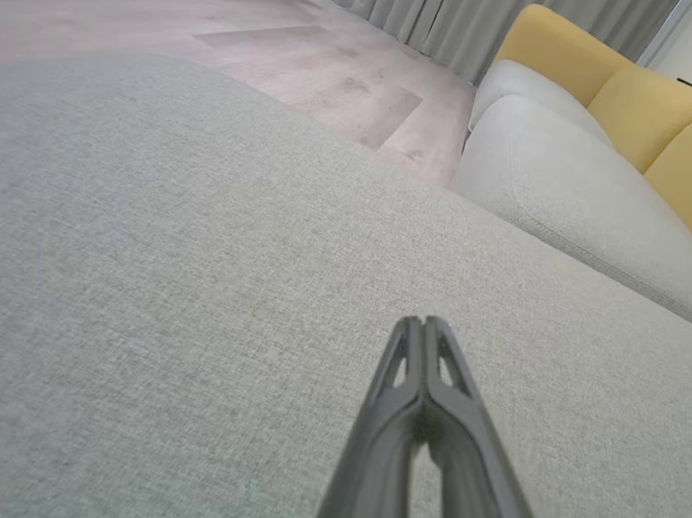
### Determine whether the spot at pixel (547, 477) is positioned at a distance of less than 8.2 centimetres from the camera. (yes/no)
no

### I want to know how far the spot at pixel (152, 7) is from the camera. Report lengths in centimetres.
165.0 centimetres, roughly.

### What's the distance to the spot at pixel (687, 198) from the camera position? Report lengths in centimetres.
About 111.7 centimetres from the camera.

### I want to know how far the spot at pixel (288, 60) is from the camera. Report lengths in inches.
I'd estimate 72.0 inches.

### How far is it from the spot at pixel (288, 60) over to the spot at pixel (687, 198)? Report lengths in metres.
Estimated: 1.501 metres.

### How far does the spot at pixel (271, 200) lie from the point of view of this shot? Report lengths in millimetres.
That's 283 millimetres.

